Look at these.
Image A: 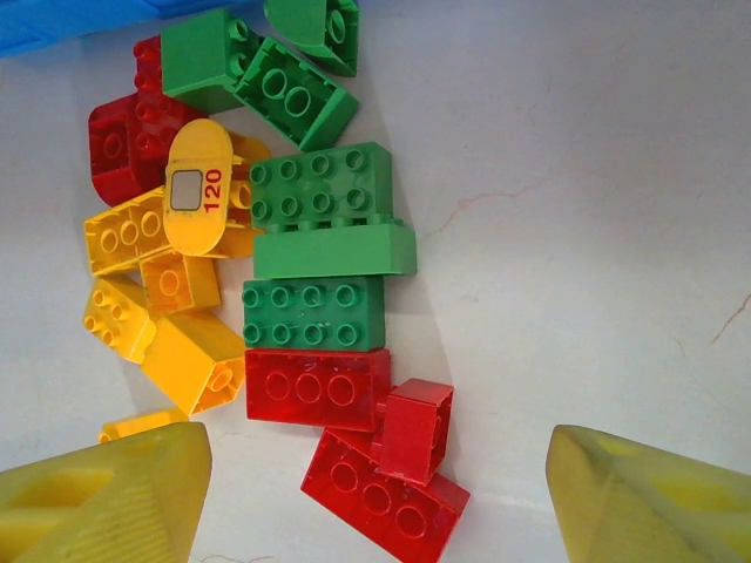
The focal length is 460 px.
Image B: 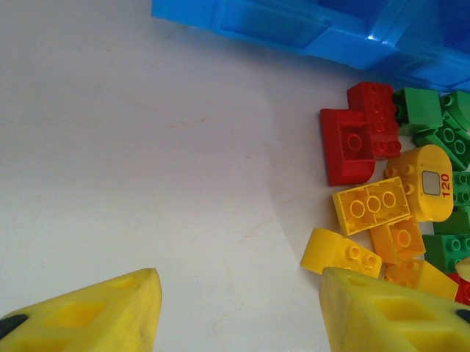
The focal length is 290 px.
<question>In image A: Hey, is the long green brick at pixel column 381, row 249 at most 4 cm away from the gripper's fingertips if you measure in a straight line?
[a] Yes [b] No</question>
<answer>[b] No</answer>
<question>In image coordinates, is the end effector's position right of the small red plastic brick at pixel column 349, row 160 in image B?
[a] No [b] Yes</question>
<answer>[a] No</answer>
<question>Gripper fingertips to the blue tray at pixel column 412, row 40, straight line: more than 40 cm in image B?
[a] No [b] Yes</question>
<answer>[a] No</answer>
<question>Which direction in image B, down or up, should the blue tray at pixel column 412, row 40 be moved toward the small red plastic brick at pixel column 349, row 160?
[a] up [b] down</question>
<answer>[b] down</answer>
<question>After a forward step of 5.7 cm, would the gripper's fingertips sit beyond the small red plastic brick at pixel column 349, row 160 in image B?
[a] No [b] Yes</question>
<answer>[a] No</answer>
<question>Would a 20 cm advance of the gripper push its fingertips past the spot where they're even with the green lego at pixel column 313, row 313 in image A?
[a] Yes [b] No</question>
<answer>[a] Yes</answer>
